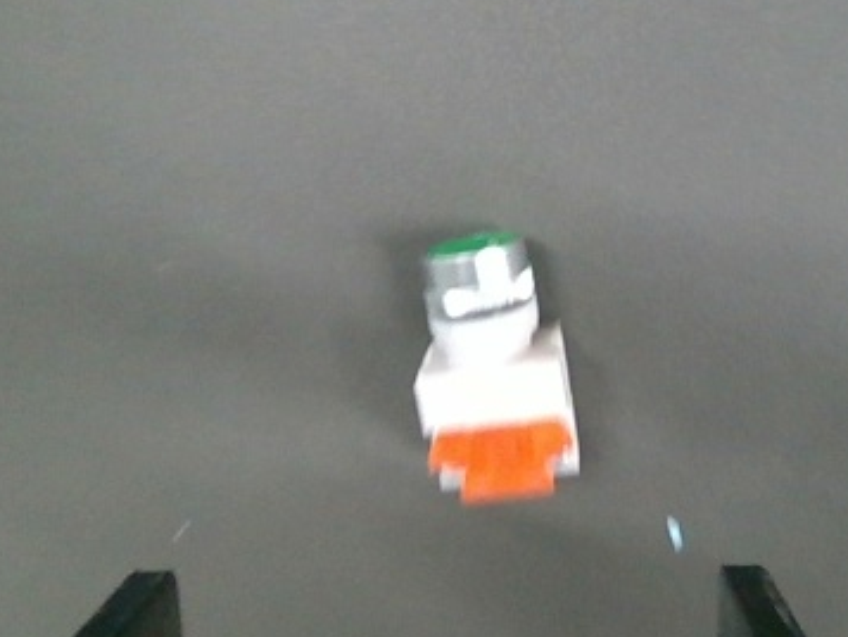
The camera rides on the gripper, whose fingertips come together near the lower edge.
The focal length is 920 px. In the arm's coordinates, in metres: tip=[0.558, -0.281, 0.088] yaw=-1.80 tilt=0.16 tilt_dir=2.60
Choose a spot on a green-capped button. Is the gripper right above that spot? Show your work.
Green-capped button: pixel (497, 367)
Going straight down, the gripper lands at: (484, 458)
Offset right in the picture ≈ 0.004 m
Offset up in the picture ≈ 0.024 m
Picture right, in the arm's axes = (cos(yaw), sin(yaw)) = (cos(-1.80), sin(-1.80)) = (-0.227, -0.974)
Picture up, in the arm's axes = (-sin(yaw), cos(yaw)) = (0.974, -0.227)
Move = offset right × picture right + offset up × picture up = 0.004 × (-0.227, -0.974) + 0.024 × (0.974, -0.227) = (0.022, -0.009) m
New position = tip + move = (0.558, -0.281) + (0.022, -0.009) = (0.580, -0.290) m
Length of the move = √(0.022² + (-0.009)²) = 0.024 m
Lined up (within 0.02 m)? 0.024 ≥ 0.02, so no
